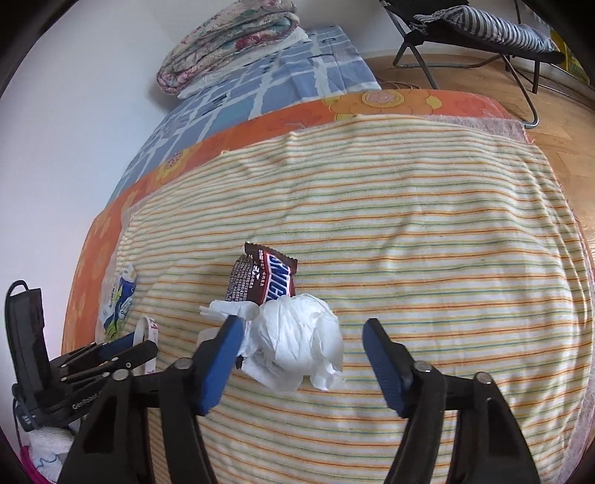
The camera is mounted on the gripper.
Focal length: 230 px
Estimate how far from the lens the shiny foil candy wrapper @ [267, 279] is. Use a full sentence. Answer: The distance between the lens and the shiny foil candy wrapper @ [267, 279] is 14 cm.
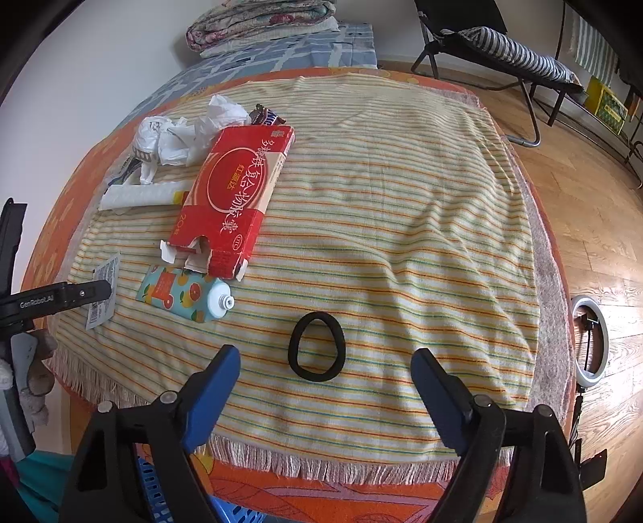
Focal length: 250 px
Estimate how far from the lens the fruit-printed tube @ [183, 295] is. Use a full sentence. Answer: The distance between the lens and the fruit-printed tube @ [183, 295] is 17 cm.
